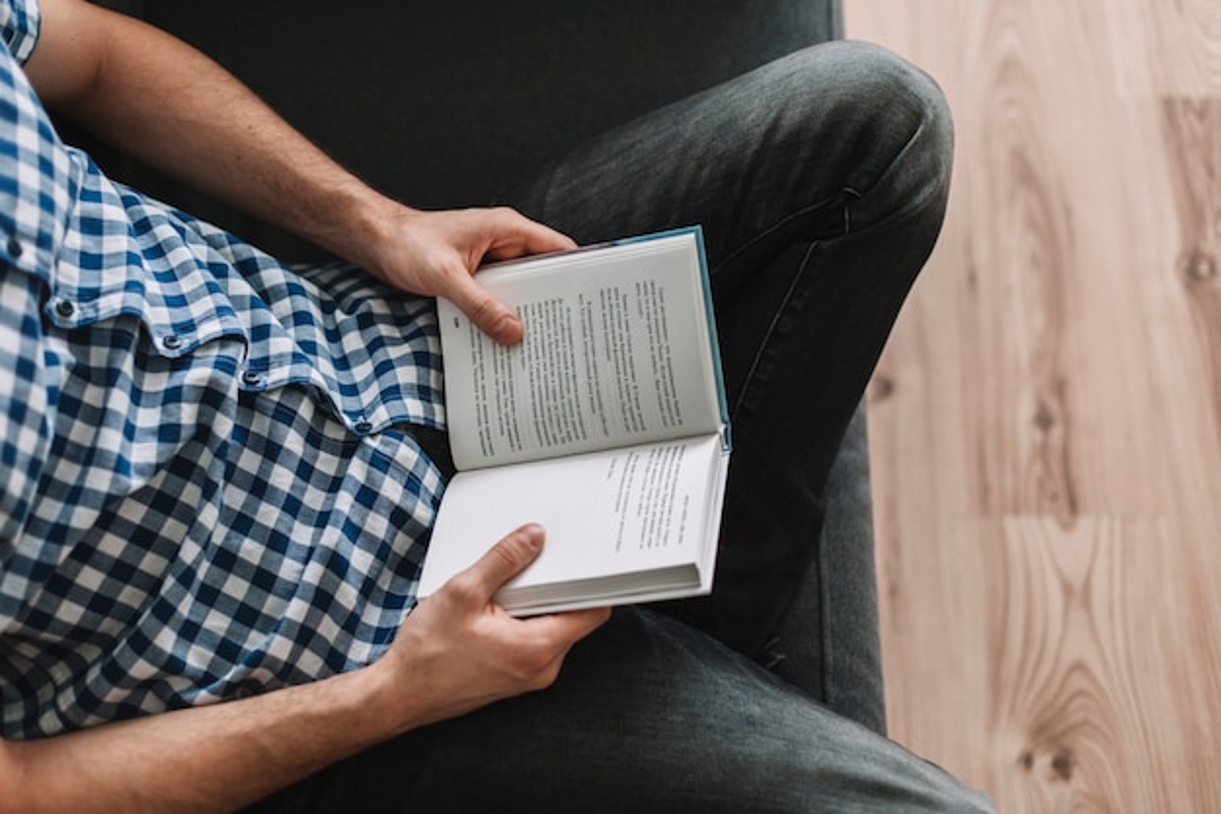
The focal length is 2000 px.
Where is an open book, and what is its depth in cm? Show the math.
Location: (588, 426)
Opposite edges: (560, 610), (619, 243)
Size in the image = √((619 - 560)² + (610 - 243)²) = 372 px
Actual size ≈ 25.5 cm
Distance from the camera = focal length · actual size / size in the image = 2000 · 25.5 / 372 = 137.1 cm
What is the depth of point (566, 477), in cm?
137.3
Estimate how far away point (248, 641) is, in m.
1.370
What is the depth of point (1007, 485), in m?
1.766
